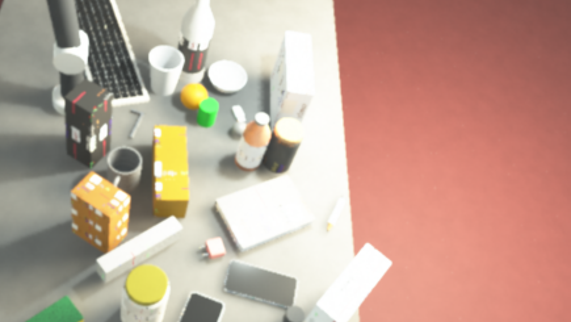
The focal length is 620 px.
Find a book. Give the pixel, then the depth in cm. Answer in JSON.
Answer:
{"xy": [264, 213], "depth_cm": 141.6}

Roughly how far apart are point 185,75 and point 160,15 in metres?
0.256

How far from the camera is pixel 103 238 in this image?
1.241 m

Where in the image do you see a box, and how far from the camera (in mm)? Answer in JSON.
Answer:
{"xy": [169, 172], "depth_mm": 1352}

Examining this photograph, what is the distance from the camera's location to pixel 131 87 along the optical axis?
1539 mm

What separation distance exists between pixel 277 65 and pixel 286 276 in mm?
567

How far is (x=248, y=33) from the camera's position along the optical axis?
1782mm

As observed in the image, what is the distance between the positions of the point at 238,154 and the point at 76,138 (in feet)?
1.216

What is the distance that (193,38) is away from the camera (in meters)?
1.486

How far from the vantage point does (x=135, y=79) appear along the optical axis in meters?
1.557

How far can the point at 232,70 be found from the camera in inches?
65.14

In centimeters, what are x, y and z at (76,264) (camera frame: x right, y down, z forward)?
(-42.9, 21.2, 125.9)

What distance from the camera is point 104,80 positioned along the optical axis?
5.016ft

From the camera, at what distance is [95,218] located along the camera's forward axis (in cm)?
119.7

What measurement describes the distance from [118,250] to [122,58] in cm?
56.5

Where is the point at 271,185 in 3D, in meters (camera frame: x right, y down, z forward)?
(-0.035, 0.059, 1.465)

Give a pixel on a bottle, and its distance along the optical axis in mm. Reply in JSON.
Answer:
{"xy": [196, 34], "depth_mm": 1476}
